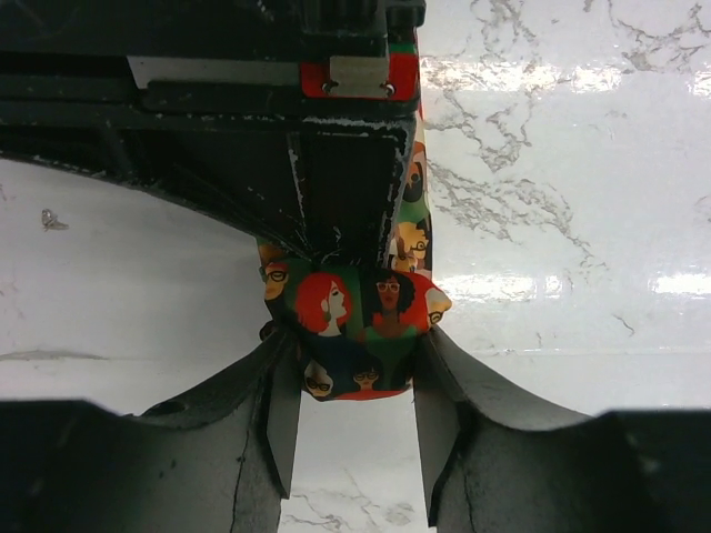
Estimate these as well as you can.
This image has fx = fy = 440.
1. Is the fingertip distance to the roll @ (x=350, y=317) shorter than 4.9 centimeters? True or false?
True.
